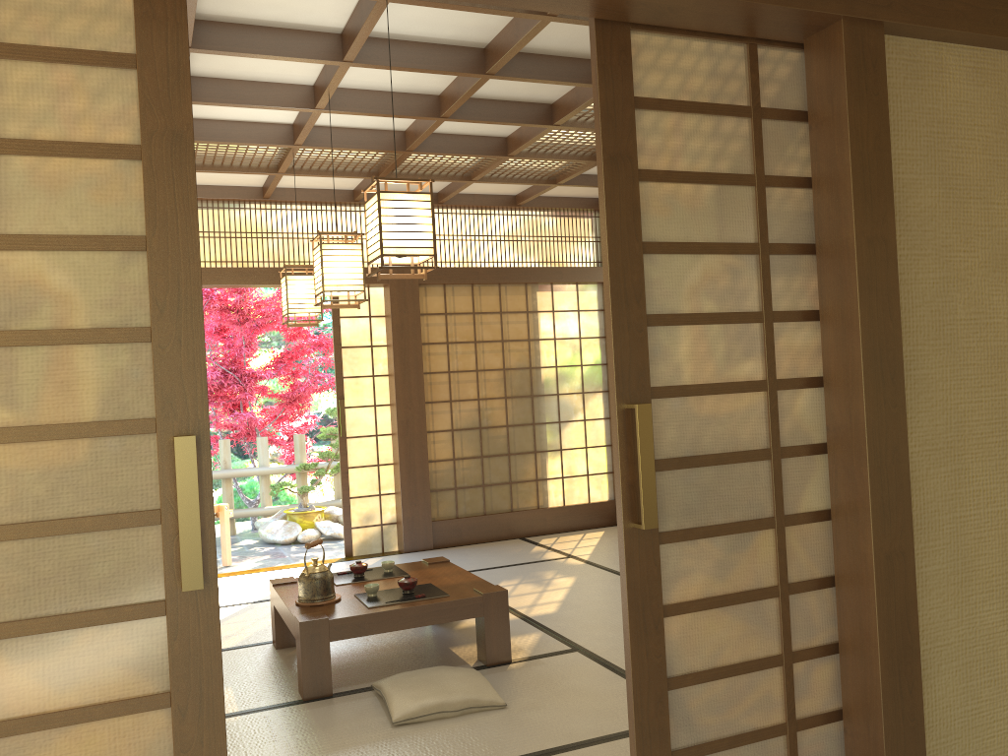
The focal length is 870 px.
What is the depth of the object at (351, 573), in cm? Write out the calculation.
Endpoints: (335, 574), (368, 570)
Physical size ≈ 18.7 cm
Size in pixels = √((368 − 335)² + (574 − 570)²) = 33 px
Depth = focal length × physical size ÷ size in pixels = 870 × 18.7 ÷ 33 = 493.0 cm
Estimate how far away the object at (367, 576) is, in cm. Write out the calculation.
Endpoints: (334, 580), (404, 570)
Physical size ≈ 38.9 cm
Size in pixels = √((404 − 334)² + (580 − 570)²) = 71 px
Depth = focal length × physical size ÷ size in pixels = 870 × 38.9 ÷ 71 = 476.7 cm
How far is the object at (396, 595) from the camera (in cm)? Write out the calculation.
Endpoints: (359, 600), (441, 590)
Physical size ≈ 40.7 cm
Size in pixels = √((441 − 359)² + (600 − 590)²) = 83 px
Depth = focal length × physical size ÷ size in pixels = 870 × 40.7 ÷ 83 = 426.6 cm
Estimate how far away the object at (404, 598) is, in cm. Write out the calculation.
Endpoints: (387, 602), (425, 595)
Physical size ≈ 18.6 cm
Size in pixels = √((425 − 387)² + (602 − 595)²) = 39 px
Depth = focal length × physical size ÷ size in pixels = 870 × 18.6 ÷ 39 = 414.9 cm
